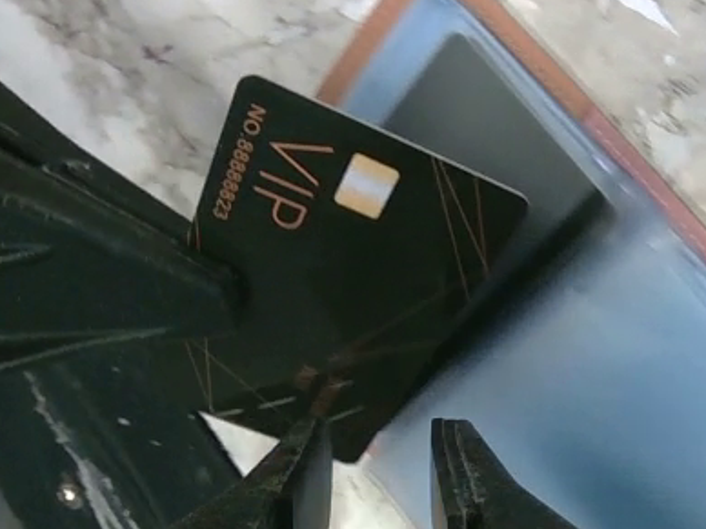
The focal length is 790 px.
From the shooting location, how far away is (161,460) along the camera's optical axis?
278 mm

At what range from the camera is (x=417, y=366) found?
0.161 metres

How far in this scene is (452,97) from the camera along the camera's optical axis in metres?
0.183

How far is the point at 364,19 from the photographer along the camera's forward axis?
0.208 metres

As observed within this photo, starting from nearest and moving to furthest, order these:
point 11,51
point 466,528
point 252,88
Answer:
1. point 466,528
2. point 252,88
3. point 11,51

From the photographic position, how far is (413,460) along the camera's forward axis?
0.204 meters

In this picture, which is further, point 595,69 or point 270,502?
point 595,69

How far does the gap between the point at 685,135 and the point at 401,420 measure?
3.87 inches

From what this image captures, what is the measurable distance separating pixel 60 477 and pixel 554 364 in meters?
0.224

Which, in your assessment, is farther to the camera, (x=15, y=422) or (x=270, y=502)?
(x=15, y=422)

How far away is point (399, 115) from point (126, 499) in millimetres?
183

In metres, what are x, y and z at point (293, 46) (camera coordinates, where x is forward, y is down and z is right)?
(0.224, -0.059, -0.016)

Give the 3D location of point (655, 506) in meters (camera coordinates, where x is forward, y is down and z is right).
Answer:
(0.159, 0.051, 0.064)

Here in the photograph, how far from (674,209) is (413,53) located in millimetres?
76

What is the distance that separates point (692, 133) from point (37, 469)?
11.12 inches

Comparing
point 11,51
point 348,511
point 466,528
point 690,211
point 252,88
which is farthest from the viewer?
point 11,51

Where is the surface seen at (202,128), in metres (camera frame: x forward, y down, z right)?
(0.251, -0.041, -0.045)

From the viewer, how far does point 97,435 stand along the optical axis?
0.985 feet

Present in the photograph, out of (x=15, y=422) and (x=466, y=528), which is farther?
(x=15, y=422)

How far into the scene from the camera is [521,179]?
17.0cm

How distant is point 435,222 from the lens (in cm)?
14.2

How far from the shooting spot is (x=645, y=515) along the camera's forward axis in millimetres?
161

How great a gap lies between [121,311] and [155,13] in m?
0.140
